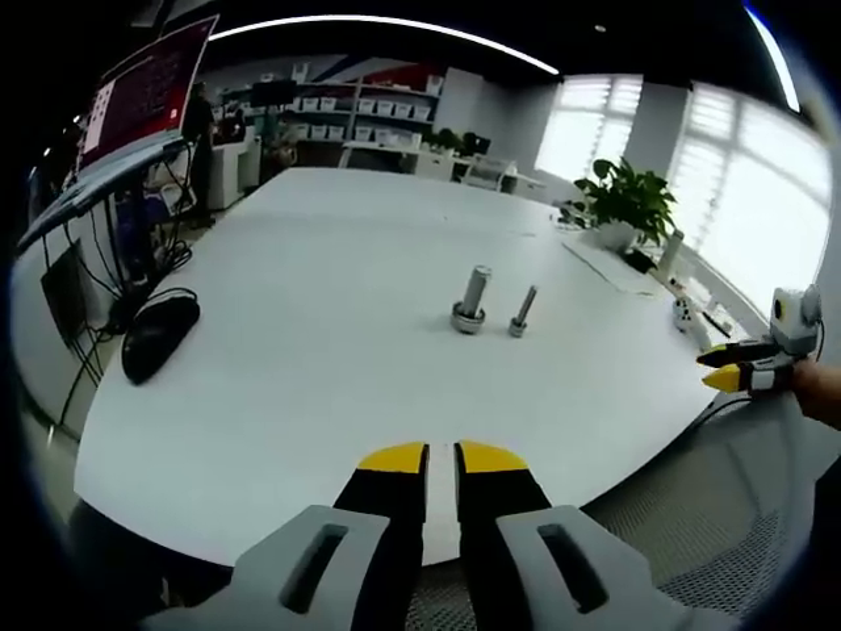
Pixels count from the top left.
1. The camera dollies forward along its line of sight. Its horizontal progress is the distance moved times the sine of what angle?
53°
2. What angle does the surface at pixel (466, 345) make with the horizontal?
0°
